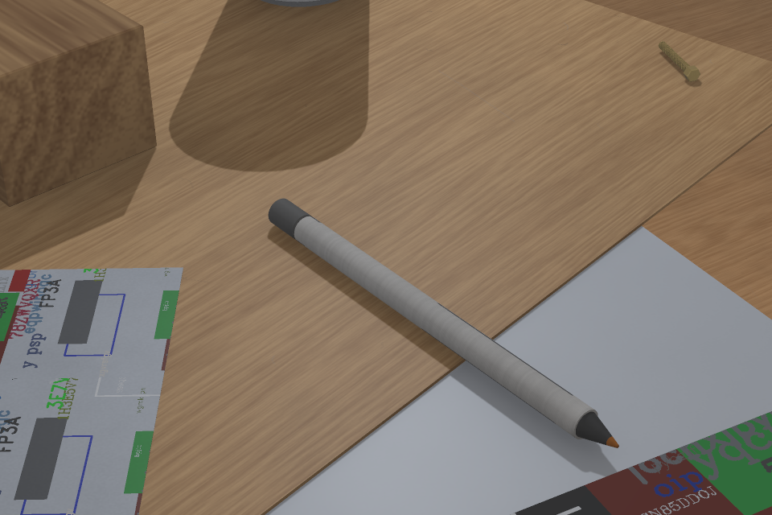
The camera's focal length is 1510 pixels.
Input: distance from camera to the pen near (443, 325), in metres? Just the number.
Output: 0.402
Input: Estimate the extra distance from the camera to the bolt near (687, 69) compared with point (667, 444). In metres, please. Just the number.
Output: 0.152
Input: Tell me how far into the scene point (744, 335) sits, measured from the camera. In metres, please. Just the number.
Output: 0.411
